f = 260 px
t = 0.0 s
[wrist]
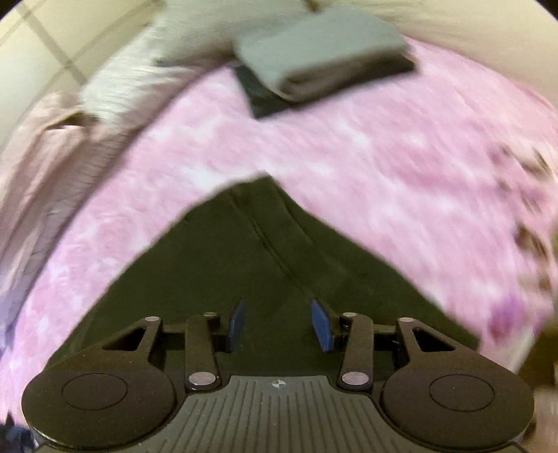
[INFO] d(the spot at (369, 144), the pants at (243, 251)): 22 cm
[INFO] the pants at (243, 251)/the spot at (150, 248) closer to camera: the pants at (243, 251)
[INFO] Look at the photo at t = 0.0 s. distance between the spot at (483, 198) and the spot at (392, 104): 20 cm
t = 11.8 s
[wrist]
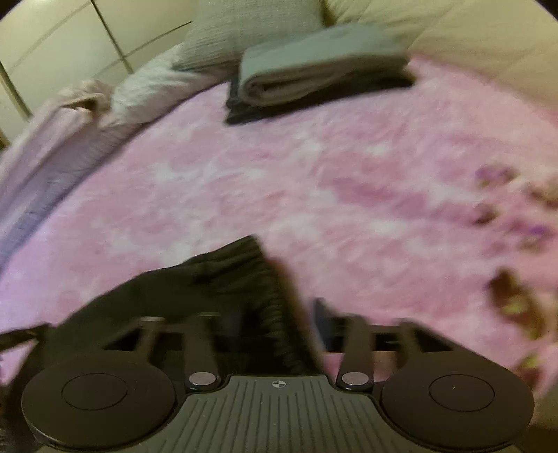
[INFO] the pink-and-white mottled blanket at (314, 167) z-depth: 27 cm
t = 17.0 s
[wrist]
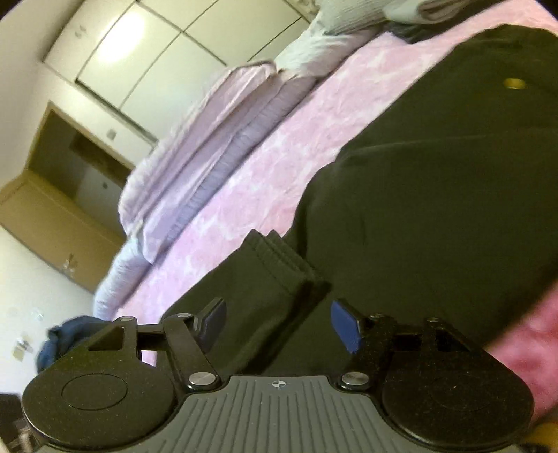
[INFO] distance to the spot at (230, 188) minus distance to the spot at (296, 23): -84 cm
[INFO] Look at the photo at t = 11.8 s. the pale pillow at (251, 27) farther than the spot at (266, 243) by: 22 cm
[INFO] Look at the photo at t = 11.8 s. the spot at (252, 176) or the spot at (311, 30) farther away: the spot at (311, 30)
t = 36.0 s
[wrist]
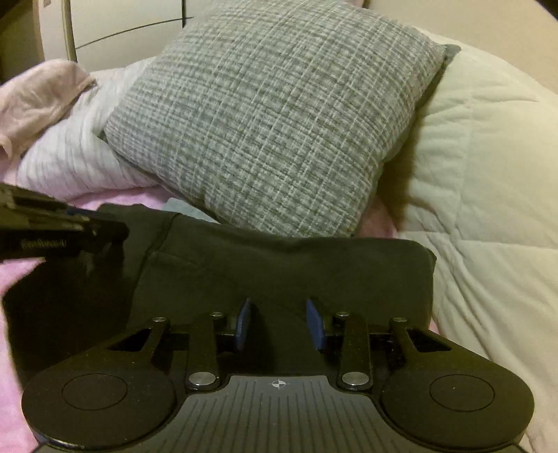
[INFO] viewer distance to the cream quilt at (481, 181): 16 cm
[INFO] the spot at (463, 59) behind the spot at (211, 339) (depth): 9 cm
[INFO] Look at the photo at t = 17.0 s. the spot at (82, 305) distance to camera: 157 cm
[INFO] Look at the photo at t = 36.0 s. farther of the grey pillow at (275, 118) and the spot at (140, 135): the spot at (140, 135)
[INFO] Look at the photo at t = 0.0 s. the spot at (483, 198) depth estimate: 23 cm
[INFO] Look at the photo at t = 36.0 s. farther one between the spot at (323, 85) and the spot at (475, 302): the spot at (323, 85)
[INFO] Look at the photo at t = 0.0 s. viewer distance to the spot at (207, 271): 31 cm
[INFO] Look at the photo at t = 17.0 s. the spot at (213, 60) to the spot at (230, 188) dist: 156 cm
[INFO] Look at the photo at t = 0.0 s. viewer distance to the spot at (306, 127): 37 cm
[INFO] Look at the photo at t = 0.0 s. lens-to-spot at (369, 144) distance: 32 cm
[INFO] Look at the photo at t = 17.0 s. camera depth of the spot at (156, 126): 174 cm
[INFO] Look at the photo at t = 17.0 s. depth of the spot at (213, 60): 159 cm
